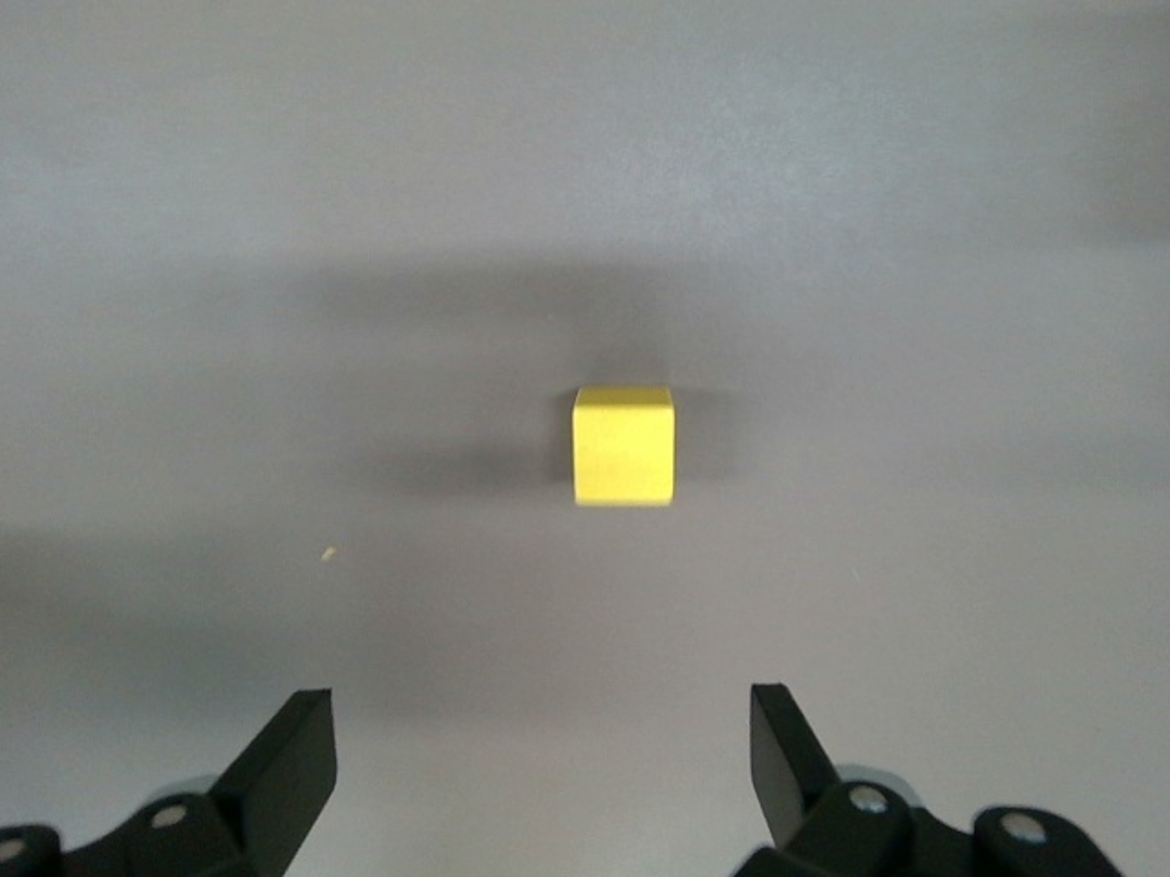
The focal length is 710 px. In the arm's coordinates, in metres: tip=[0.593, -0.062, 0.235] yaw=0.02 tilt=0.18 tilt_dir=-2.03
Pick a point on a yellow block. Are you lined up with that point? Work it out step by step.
Yellow block: at (624, 424)
Spot straight below the gripper: (595, 457)
Error right in the image ≈ 0.014 m
Error up in the image ≈ 0.017 m
Image right, in the arm's axes = (cos(yaw), sin(yaw)) = (cos(0.02), sin(0.02)) = (1.000, 0.020)
Image up, in the arm's axes = (-sin(yaw), cos(yaw)) = (-0.020, 1.000)
Move = error right × image right + error up × image up = 0.014 × (1.000, 0.020) + 0.017 × (-0.020, 1.000) = (0.014, 0.017) m
New position = tip + move = (0.593, -0.062) + (0.014, 0.017) = (0.607, -0.045) m
Distance to move = √(0.014² + 0.017²) = 0.022 m
Lined up (within 0.02 m)? 0.022 ≥ 0.02, so no
